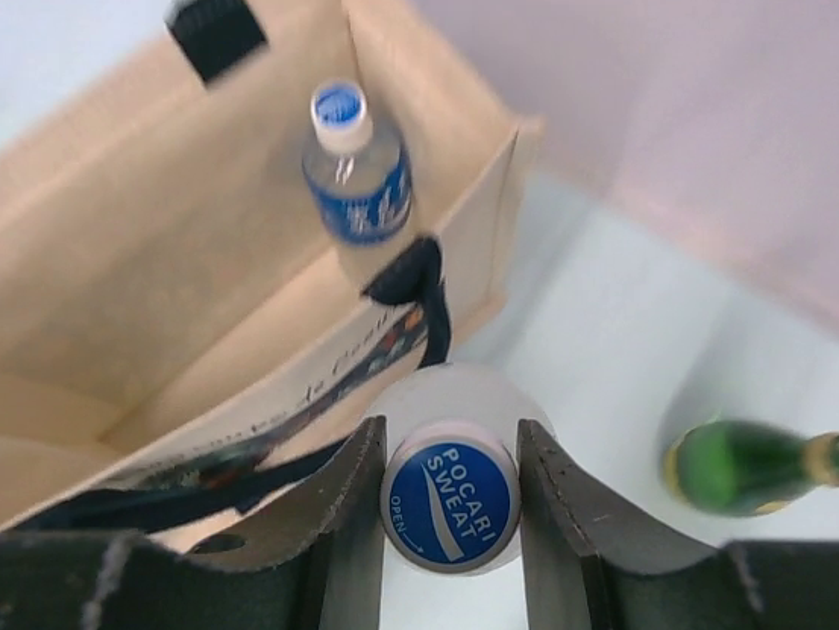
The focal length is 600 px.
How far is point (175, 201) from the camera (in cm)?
33.5
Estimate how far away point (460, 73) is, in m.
0.255
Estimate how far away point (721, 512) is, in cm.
40.0
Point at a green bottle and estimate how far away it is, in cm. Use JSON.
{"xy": [732, 466], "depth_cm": 37.4}
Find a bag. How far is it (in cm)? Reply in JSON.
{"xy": [166, 307], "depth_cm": 41.1}
